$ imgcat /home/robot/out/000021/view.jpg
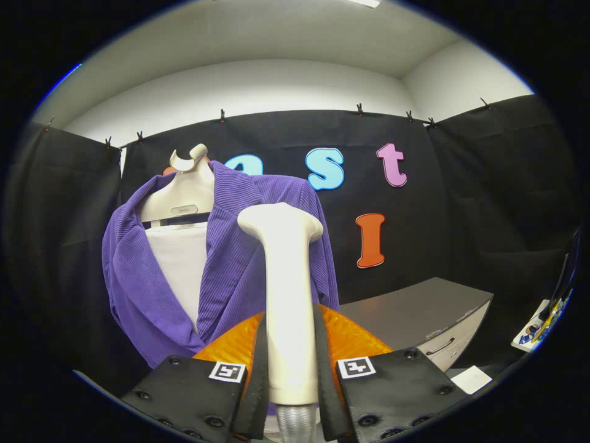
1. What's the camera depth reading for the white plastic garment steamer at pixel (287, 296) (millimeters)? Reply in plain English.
119 millimeters from the camera.
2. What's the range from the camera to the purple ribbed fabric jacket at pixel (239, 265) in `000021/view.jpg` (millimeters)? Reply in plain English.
Depth: 273 millimeters.
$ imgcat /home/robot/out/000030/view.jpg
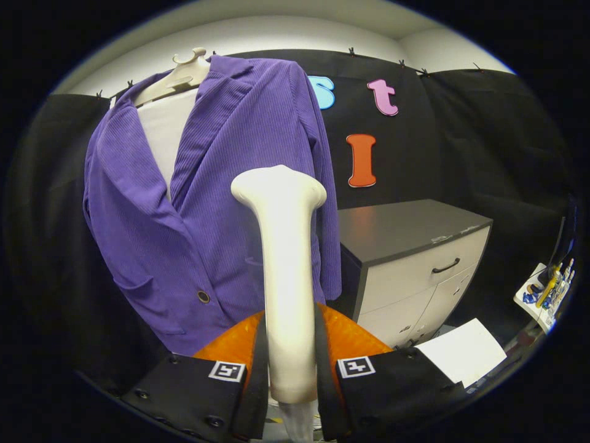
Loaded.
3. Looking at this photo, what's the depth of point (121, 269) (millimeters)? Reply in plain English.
It's about 235 millimeters away.
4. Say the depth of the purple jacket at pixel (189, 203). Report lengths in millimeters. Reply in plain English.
Its depth is about 240 millimeters.
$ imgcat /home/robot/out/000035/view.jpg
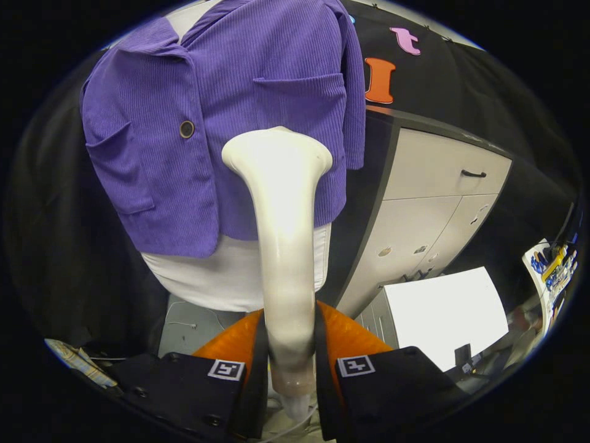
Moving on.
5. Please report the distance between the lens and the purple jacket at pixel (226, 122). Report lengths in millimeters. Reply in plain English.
I'd say 189 millimeters.
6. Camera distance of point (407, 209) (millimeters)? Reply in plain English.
Approximately 357 millimeters.
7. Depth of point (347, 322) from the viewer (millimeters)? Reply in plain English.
Approximately 105 millimeters.
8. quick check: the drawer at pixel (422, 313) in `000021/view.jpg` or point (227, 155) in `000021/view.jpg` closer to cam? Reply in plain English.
The drawer at pixel (422, 313) in `000021/view.jpg` is nearer the lens.
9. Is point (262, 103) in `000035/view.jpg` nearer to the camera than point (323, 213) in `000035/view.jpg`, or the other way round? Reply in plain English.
Point (262, 103) in `000035/view.jpg` is the nearer one.
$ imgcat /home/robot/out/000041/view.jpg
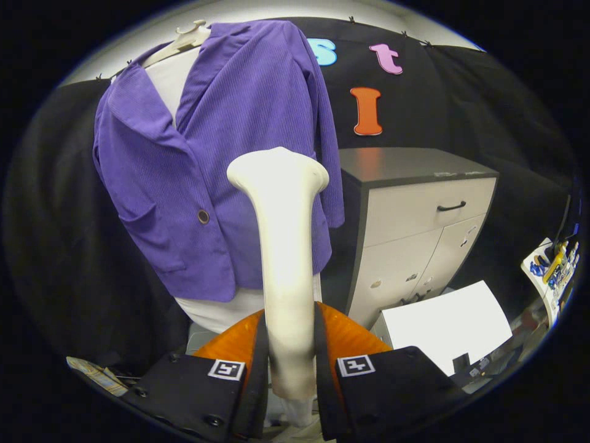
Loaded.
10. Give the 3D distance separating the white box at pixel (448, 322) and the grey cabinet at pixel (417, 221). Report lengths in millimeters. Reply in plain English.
The distance is about 506 millimeters.
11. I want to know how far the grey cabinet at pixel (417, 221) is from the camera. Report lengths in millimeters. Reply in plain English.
398 millimeters or so.
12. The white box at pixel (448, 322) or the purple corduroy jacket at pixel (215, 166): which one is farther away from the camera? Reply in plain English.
The white box is farther.
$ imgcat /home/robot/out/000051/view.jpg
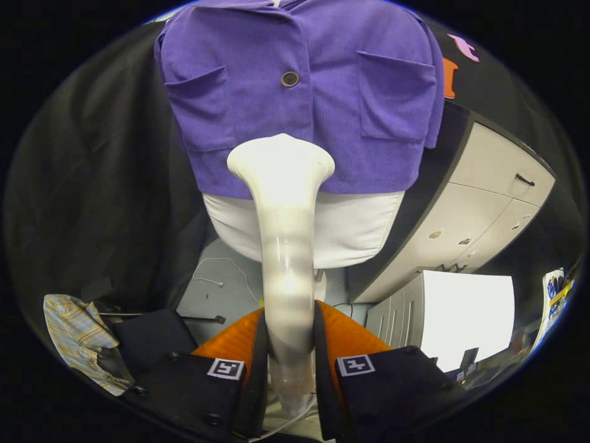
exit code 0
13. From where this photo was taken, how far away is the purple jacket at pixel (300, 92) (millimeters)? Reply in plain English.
Approximately 183 millimeters.
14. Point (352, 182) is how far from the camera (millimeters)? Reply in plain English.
Maybe 259 millimeters.
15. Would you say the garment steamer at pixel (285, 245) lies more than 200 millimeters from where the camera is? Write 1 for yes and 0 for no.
0
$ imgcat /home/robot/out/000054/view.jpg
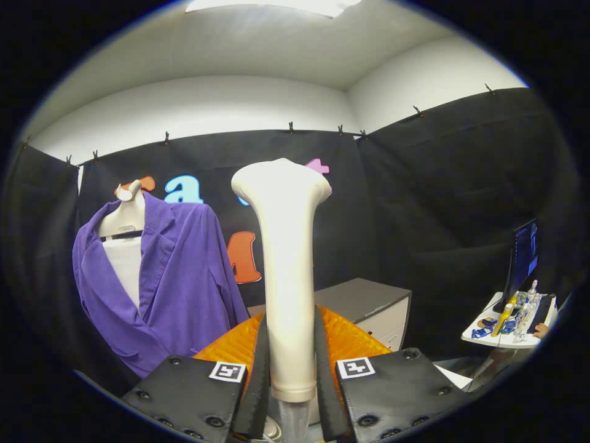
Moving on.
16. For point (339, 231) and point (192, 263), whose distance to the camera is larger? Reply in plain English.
I'd go with point (339, 231).
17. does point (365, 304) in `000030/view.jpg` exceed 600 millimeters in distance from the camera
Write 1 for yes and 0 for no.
0
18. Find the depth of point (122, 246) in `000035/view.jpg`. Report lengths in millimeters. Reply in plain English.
It's about 745 millimeters away.
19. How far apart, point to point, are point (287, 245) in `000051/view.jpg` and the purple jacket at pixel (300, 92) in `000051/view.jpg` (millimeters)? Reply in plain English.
I'd say 194 millimeters.
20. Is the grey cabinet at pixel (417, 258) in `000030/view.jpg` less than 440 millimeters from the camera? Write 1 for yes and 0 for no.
1
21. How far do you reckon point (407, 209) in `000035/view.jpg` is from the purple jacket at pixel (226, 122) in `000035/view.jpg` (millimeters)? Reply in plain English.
Estimated: 356 millimeters.
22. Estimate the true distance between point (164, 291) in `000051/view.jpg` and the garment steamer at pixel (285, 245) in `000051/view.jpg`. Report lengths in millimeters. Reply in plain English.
Roughly 1251 millimeters.
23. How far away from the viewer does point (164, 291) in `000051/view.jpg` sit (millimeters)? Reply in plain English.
974 millimeters or so.
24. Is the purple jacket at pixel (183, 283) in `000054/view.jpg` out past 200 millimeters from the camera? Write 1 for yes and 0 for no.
1
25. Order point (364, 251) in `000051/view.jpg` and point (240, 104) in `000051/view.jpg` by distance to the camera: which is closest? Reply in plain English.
Looks like point (240, 104) in `000051/view.jpg`.
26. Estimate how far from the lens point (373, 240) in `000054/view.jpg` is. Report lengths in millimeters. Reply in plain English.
I'd say 1361 millimeters.
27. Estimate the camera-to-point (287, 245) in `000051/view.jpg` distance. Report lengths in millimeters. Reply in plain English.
About 122 millimeters from the camera.
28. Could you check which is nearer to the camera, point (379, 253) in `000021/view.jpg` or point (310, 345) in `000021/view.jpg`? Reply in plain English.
point (310, 345) in `000021/view.jpg`
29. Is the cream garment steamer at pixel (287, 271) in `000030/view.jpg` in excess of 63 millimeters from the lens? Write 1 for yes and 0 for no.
1
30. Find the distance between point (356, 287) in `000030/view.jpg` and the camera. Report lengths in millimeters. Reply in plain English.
I'd estimate 343 millimeters.
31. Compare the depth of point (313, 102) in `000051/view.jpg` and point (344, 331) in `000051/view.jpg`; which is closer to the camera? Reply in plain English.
The closer one is point (344, 331) in `000051/view.jpg`.
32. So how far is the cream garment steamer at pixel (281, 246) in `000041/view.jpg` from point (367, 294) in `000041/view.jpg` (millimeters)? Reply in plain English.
Straight line: 504 millimeters.
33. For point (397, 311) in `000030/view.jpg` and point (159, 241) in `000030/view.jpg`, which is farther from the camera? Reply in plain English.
Point (397, 311) in `000030/view.jpg`, I'd say.
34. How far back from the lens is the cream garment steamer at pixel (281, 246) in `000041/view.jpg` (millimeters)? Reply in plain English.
123 millimeters, roughly.
